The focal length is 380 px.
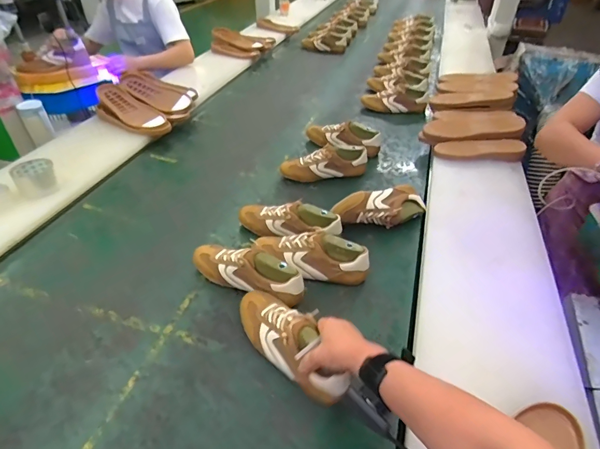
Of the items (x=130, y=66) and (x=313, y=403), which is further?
(x=130, y=66)

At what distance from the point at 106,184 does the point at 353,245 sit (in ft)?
2.37

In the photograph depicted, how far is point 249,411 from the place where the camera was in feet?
1.95

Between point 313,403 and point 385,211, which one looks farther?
point 385,211

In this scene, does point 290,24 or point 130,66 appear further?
point 290,24

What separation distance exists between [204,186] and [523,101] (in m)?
1.32

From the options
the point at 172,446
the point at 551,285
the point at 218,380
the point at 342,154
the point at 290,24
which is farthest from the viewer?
the point at 290,24

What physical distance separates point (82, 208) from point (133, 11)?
117.2 cm

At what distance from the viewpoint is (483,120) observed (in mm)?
1289

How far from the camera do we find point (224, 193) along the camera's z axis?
1.05m

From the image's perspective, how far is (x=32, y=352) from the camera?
668 millimetres

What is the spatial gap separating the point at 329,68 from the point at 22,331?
171.0 cm

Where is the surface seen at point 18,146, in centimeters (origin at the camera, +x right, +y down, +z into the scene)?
(-93.3, -26.0, 126.8)

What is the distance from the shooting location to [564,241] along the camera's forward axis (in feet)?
3.40

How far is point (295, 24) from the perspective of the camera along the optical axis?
2383 millimetres

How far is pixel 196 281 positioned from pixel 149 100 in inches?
32.53

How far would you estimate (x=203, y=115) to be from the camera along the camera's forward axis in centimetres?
143.2

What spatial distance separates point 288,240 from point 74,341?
0.44m

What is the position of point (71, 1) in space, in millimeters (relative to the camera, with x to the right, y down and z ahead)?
(-960, -939, 1607)

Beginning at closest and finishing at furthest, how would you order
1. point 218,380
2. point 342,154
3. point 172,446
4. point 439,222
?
1. point 172,446
2. point 218,380
3. point 439,222
4. point 342,154

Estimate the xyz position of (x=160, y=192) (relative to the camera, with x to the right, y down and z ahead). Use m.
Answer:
(-0.372, -0.087, 1.025)

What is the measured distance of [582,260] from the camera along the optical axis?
998 mm

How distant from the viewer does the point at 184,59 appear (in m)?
1.70
